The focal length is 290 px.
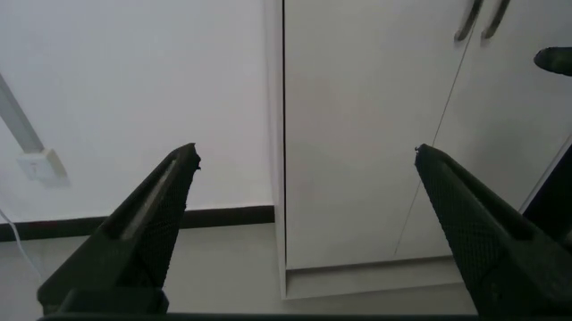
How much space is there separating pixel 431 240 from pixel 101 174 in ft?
2.306

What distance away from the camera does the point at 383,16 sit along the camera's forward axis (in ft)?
0.994

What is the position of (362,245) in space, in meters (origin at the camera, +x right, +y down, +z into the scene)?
(0.146, 0.151, 0.536)

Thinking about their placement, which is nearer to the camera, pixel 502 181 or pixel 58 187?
pixel 502 181

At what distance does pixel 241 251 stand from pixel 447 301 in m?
0.477

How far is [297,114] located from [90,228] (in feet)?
2.068

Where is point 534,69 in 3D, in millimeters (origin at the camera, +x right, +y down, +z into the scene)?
(316, -121, 358)

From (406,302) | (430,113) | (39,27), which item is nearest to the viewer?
(430,113)

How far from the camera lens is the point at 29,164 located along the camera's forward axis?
22.75 inches

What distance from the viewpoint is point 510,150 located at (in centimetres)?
42.7

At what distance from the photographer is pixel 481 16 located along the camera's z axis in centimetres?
31.5

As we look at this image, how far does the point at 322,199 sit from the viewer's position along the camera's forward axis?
44.6cm

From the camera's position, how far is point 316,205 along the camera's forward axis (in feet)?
1.488

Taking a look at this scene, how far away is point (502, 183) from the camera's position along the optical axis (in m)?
0.464

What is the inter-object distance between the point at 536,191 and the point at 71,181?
0.906 m

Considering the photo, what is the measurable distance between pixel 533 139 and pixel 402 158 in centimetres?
19.7

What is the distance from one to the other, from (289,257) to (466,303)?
16.86 inches

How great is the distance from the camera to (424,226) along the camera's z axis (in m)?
0.525

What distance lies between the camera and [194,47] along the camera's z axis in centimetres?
52.0

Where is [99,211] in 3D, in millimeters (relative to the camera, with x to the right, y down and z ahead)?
(-437, 112, 683)

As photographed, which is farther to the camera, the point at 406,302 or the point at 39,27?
the point at 406,302

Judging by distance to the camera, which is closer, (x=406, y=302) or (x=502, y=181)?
(x=502, y=181)

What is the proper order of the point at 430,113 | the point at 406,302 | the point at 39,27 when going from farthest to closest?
the point at 406,302
the point at 39,27
the point at 430,113
